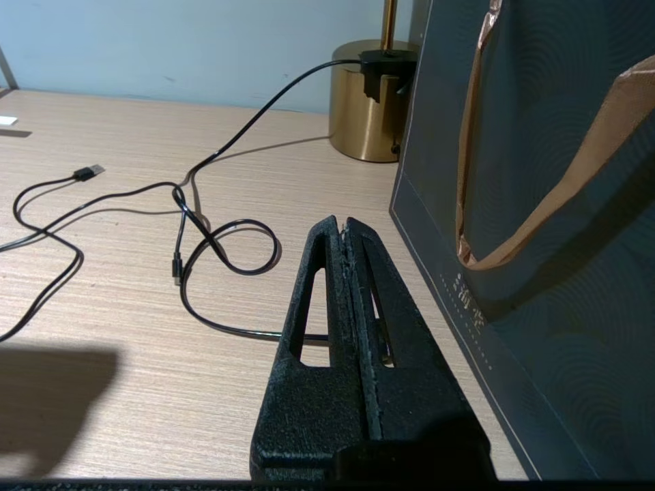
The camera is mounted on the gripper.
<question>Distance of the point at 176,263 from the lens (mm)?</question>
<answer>Estimated at 380 millimeters.</answer>
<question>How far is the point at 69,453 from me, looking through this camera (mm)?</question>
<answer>Looks like 263 millimeters.</answer>
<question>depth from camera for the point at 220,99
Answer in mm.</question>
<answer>It's 613 millimeters away.</answer>
